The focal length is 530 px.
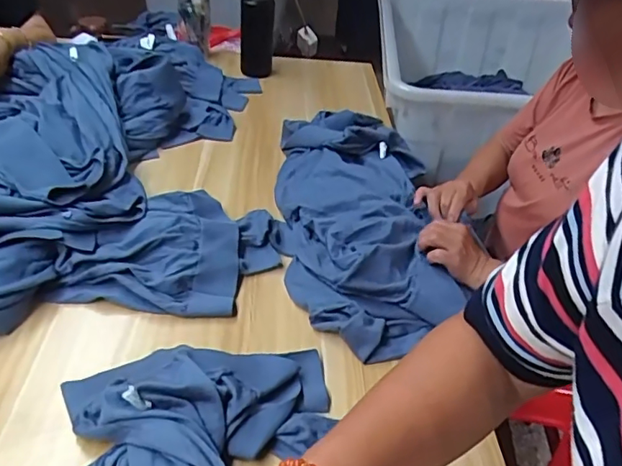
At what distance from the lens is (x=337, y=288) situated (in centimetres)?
72.5

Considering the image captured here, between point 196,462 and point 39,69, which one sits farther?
point 39,69

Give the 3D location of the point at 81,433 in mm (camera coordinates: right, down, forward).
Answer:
(-237, 208, 548)

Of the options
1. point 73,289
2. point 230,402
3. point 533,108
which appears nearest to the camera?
point 230,402

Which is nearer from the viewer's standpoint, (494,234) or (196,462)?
(196,462)

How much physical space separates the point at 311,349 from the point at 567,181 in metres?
0.453

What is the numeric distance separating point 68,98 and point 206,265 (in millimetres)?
430

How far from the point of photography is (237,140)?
1.060 metres

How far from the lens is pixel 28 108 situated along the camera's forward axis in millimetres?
896

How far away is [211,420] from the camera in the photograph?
54.5 centimetres

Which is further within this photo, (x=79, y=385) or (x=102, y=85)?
(x=102, y=85)

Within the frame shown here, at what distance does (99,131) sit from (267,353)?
1.562 ft

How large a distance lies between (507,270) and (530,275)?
0.025 m

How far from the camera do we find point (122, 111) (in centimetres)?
99.3

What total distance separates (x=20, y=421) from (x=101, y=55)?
0.689 meters

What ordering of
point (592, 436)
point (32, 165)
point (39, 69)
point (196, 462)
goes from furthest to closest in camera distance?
point (39, 69)
point (32, 165)
point (196, 462)
point (592, 436)

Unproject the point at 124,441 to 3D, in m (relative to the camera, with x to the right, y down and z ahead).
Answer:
(-0.185, 0.207, 0.526)

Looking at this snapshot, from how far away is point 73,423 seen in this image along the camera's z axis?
0.559m

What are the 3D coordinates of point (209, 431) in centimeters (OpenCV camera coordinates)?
(-10.4, 20.3, 54.3)

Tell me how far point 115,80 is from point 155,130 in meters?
0.127

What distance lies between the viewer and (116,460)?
51.1 cm

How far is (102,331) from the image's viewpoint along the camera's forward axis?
683 mm

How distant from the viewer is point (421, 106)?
1.167m
